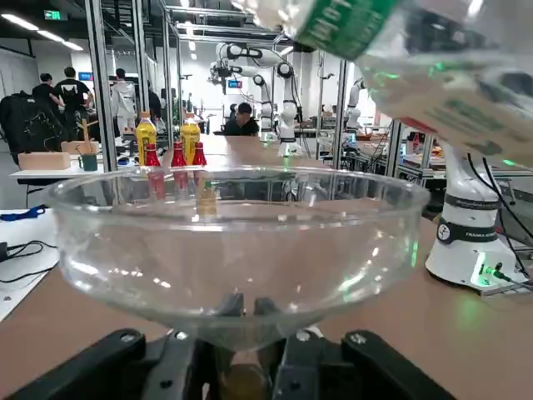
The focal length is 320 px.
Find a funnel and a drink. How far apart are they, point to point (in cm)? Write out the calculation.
Funnel: pixel (163, 245), depth ≈ 8.1 cm
Drink: pixel (145, 132), depth ≈ 101.4 cm
Difference across the image ≈ 43.0 cm
Depth difference = 101.4 − 8.1 = 93.3 cm
Distance = √(difference across the image² + depth difference²) = √(43.0² + 93.3²) = 102.7 cm
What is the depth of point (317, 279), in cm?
8.5
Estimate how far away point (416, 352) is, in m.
0.552
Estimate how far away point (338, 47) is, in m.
0.171
